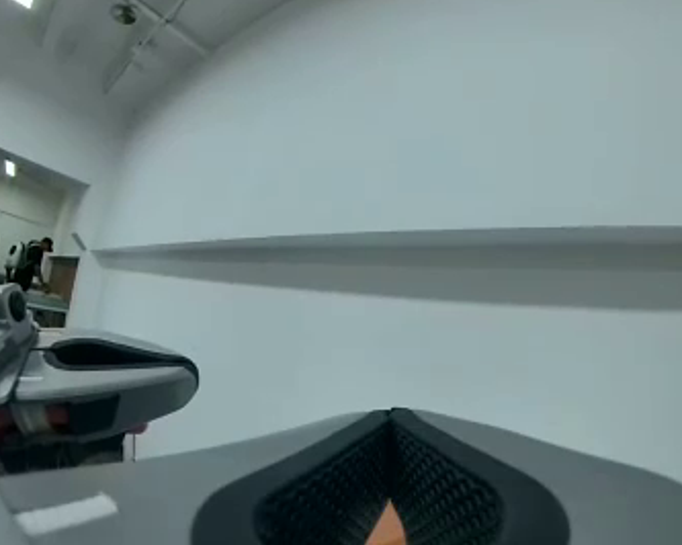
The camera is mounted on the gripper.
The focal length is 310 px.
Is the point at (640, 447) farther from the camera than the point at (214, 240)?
No
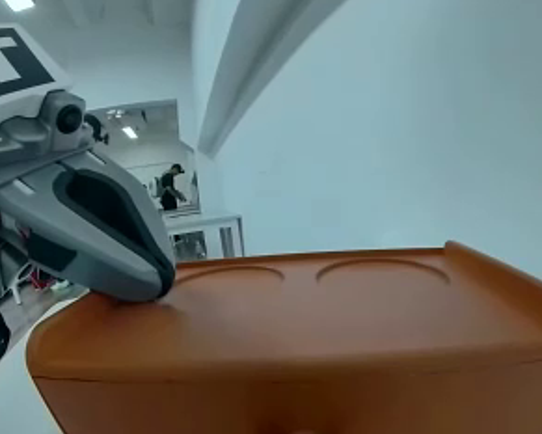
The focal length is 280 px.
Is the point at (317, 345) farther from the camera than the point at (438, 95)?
No
